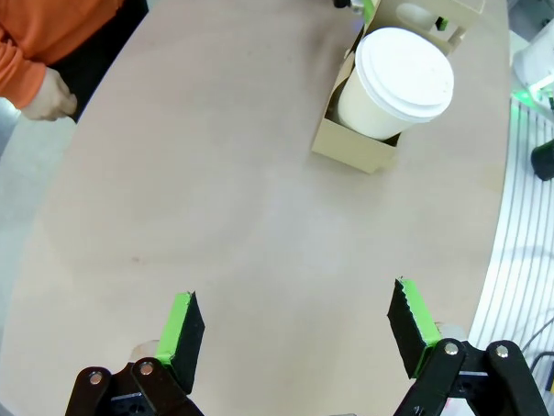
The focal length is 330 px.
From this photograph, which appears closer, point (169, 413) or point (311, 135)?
point (169, 413)

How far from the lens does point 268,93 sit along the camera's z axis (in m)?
0.42

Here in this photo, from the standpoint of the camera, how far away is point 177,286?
37.3cm

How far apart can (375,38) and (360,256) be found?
246 millimetres

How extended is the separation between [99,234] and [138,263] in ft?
0.22

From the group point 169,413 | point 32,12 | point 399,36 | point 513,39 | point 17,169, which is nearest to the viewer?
point 169,413

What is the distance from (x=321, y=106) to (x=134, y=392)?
0.40 metres

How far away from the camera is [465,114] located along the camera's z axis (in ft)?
1.43

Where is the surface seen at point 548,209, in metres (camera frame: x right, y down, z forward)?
(0.604, 0.002, 0.563)

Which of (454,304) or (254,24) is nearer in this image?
(454,304)

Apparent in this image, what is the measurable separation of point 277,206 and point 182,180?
122 mm

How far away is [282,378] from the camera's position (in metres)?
0.35

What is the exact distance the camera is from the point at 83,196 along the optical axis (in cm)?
39.0

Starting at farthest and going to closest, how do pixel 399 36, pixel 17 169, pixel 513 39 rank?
pixel 17 169, pixel 513 39, pixel 399 36

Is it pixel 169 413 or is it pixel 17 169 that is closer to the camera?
pixel 169 413

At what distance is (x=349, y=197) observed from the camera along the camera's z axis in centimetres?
40.1

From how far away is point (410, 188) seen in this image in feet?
1.33

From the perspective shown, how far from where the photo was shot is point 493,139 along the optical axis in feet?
1.41

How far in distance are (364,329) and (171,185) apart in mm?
293

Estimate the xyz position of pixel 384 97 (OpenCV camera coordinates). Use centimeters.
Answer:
(8.5, -8.8, 24.5)

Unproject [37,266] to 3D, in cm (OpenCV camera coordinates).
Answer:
(-32.9, 7.9, 36.8)

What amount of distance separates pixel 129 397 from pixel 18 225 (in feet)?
5.56

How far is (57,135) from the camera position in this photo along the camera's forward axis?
4.416 feet
